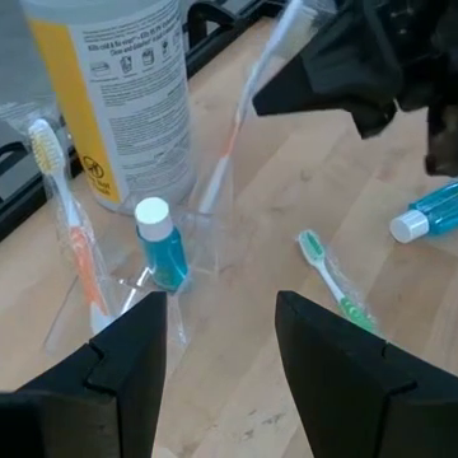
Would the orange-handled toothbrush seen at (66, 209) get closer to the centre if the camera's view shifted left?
yes
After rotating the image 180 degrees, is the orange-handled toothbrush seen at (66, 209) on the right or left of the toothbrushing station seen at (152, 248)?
right
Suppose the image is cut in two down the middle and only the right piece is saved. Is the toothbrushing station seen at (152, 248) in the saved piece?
no
